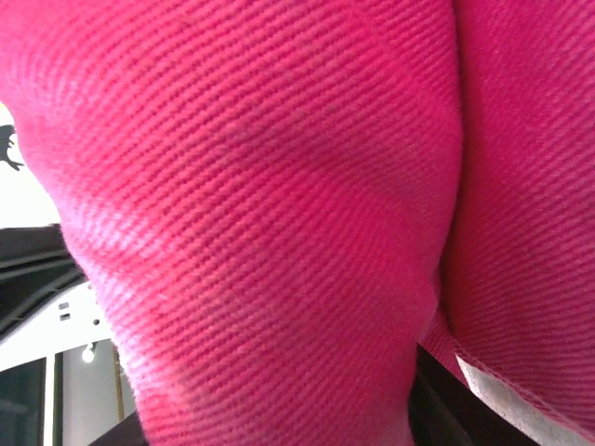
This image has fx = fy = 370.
Q1. Based on this photo, what's the distance between the spot at 482,32 and the spot at 393,59 in cm? No need to be exact. Leave out the unit.
A1. 2

Q2. Camera distance of the spot at 30,328 in cm? No need to be exact. Leave out the unit.
A2. 31

Q3. What's the distance from my viewpoint to the spot at 522,303 in cm? No need to be exact. Leave out the unit.
A3. 8

